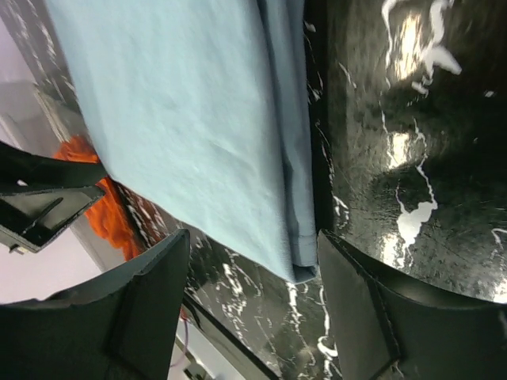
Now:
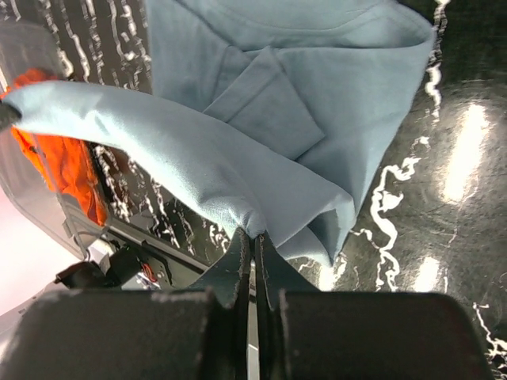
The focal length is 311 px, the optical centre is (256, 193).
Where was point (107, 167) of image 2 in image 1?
[140, 221]
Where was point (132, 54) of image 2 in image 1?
hidden
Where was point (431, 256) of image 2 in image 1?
out of view
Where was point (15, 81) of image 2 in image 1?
[60, 149]
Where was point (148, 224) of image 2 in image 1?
hidden
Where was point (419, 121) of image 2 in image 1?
hidden
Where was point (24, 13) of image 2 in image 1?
[63, 93]
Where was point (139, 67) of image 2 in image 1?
hidden
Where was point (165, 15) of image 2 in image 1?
hidden
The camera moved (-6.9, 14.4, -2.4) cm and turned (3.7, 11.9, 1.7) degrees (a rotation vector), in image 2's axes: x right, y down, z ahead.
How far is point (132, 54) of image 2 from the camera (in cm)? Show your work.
In image 1: hidden, so can't triangulate
Depth by eye ~ 35.8 cm
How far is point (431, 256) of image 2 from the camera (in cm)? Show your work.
In image 1: out of view, so can't triangulate
Depth by eye ~ 26.5 cm
